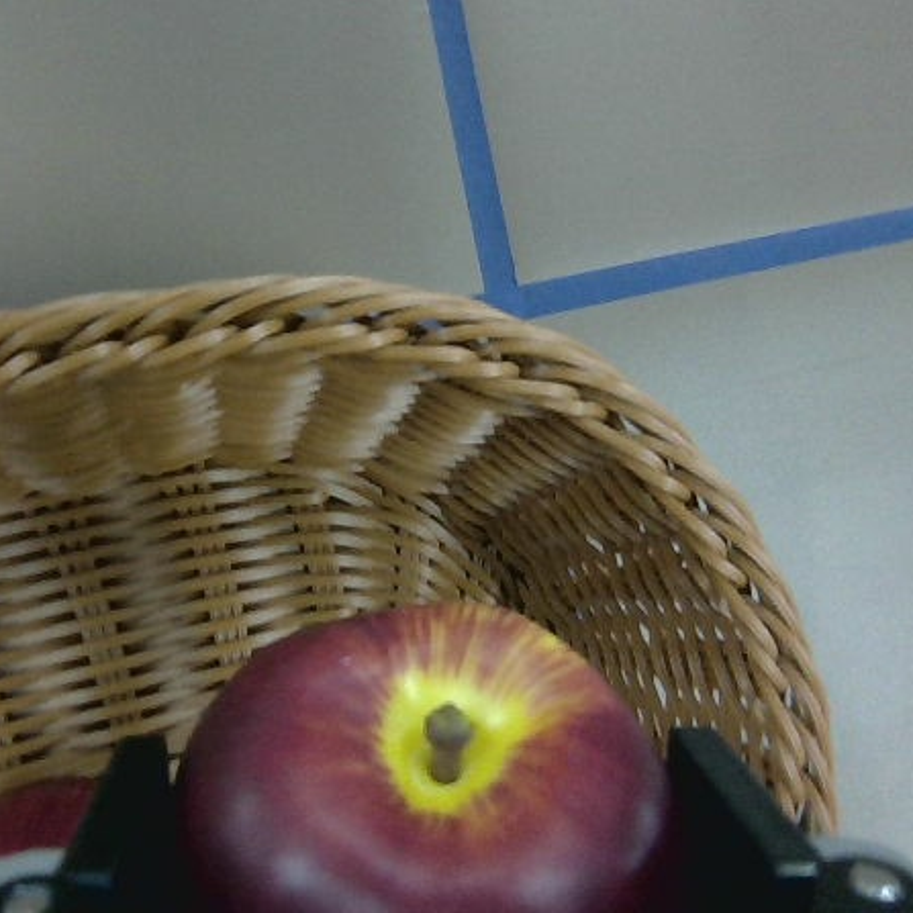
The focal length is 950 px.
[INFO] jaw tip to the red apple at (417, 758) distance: 3.0 cm
